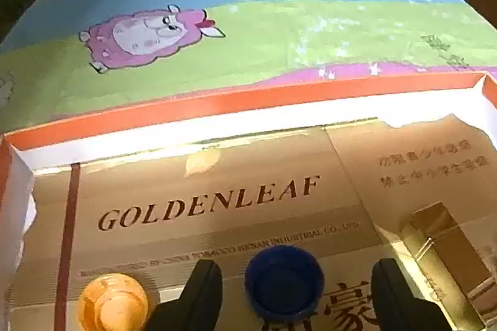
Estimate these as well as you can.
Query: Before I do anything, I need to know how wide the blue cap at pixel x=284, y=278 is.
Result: 3.0 centimetres
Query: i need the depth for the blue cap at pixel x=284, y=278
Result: 14.6 centimetres
